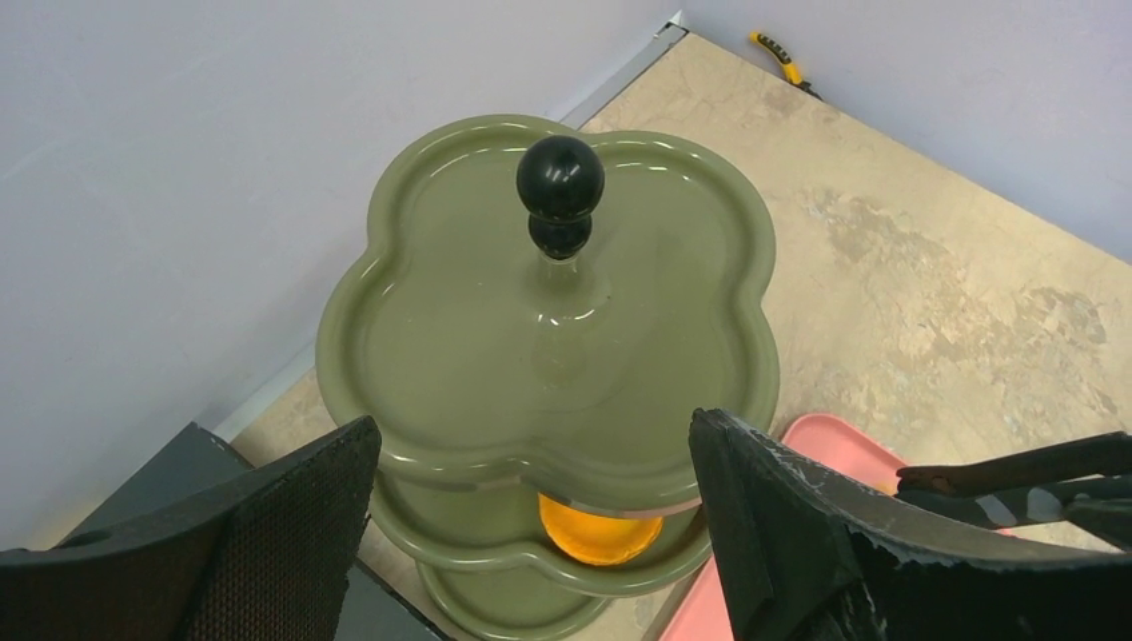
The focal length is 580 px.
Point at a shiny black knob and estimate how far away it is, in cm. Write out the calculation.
Position in the image: (559, 179)
Endpoints: (526, 206), (604, 184)
Span in pixels = √((604 − 526)² + (206 − 184)²) = 81 px
Physical span ≈ 2.7 cm
Depth = focal length × physical span ÷ span in pixels = 580 × 2.7 ÷ 81 = 19.3 cm
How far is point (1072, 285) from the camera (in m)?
0.561
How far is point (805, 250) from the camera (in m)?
0.565
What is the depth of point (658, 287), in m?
0.250
